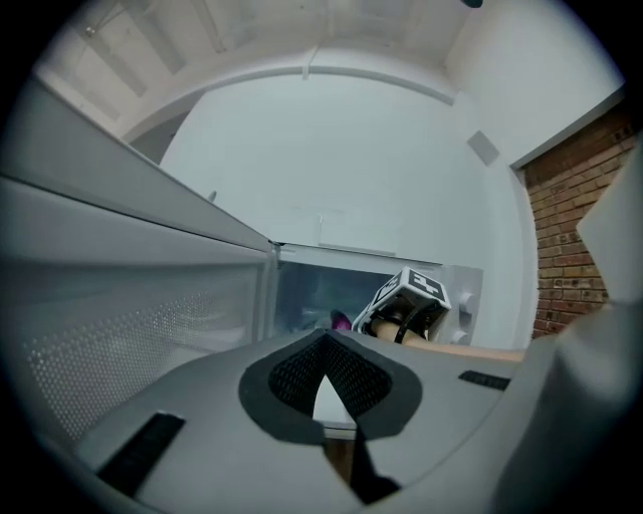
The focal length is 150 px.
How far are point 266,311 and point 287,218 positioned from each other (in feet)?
1.466

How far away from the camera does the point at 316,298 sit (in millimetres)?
508

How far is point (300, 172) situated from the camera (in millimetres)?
649

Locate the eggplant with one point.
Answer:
(342,320)

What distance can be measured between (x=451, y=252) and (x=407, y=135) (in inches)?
27.24

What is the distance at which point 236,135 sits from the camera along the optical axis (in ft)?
2.250

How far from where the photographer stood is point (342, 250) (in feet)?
0.874

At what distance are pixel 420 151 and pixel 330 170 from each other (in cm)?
53.5

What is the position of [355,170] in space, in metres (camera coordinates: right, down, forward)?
(0.147, -0.395, 0.644)

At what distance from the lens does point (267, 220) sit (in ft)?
2.051

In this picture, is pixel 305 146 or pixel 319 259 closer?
pixel 319 259

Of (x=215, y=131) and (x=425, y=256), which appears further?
(x=215, y=131)

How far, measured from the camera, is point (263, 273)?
9.22 inches

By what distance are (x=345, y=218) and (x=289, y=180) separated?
1.020 feet

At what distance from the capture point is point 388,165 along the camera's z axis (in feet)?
2.114

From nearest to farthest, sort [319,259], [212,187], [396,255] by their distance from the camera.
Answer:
[319,259] < [396,255] < [212,187]

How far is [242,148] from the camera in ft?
2.211

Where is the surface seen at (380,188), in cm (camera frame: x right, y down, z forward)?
(25.6, -30.2, 63.1)
